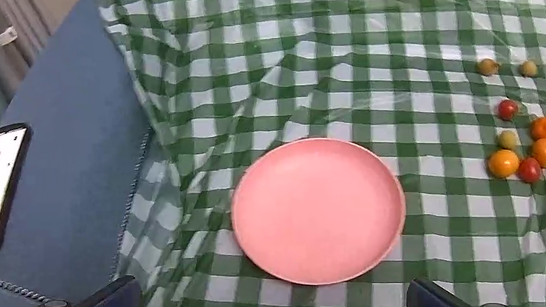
Estimate the pink plate at <319, 210>'s real width, not how big it looks in the image.

19.9 cm

Using depth, how far is the orange fruit at <544, 149> from the red tomato at <507, 107>?

8.7 cm

